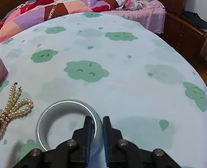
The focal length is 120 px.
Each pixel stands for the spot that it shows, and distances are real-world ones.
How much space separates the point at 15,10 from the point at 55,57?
3.657 feet

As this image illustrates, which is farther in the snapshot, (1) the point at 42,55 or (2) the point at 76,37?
(2) the point at 76,37

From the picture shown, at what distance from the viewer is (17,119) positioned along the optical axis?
12.5 cm

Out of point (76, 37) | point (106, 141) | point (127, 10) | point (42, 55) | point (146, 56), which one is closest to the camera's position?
point (106, 141)

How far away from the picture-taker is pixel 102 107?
13.6 cm

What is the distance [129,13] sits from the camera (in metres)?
0.898

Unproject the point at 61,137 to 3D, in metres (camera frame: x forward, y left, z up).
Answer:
(0.113, 0.045, -0.058)

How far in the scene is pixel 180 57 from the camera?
0.192 metres

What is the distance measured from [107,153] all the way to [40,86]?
142mm

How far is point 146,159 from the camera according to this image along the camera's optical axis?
0.207 feet

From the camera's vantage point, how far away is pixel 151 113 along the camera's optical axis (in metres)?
0.125

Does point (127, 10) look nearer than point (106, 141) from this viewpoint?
No

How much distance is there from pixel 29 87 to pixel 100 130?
0.131 metres

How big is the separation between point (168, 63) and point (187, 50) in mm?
1154

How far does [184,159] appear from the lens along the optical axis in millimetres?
81

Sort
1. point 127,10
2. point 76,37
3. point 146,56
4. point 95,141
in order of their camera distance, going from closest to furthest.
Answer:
point 95,141 < point 146,56 < point 76,37 < point 127,10

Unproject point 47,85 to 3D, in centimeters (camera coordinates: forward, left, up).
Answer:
(16.2, 8.2, -0.2)

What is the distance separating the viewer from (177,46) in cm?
107.9

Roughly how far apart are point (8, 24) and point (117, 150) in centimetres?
101.2

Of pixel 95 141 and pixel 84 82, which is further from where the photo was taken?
pixel 84 82

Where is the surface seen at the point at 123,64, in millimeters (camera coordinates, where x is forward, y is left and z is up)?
(183, -31, 31)

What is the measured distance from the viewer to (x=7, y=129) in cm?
11.3

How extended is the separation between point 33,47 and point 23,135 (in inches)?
8.46
